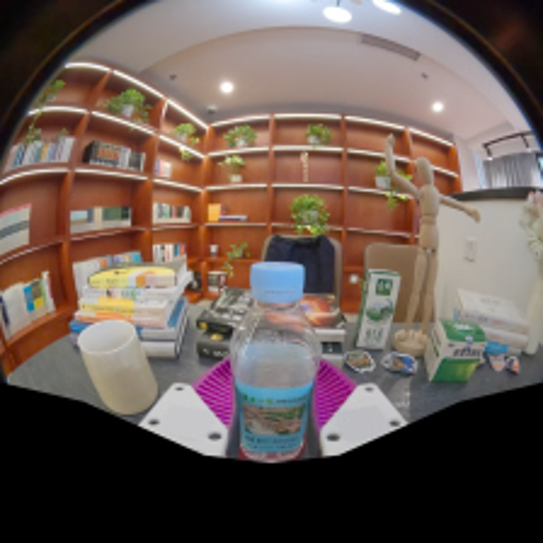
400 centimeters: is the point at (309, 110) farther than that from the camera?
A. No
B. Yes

A

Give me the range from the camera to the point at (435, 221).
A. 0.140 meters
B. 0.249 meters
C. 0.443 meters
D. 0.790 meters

B

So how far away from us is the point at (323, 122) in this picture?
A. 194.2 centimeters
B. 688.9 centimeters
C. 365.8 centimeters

A

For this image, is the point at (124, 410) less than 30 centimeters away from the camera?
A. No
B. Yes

B

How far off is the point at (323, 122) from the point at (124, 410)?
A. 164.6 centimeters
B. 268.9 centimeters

B

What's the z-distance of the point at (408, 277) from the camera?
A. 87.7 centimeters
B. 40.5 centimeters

A

